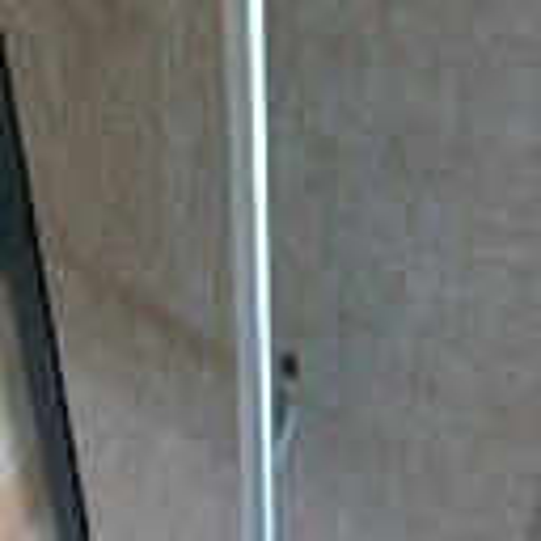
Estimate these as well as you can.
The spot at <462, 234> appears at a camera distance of 14.9 cm.
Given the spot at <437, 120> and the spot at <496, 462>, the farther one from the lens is the spot at <496, 462>.
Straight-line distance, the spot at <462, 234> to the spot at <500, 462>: 5.9 cm.
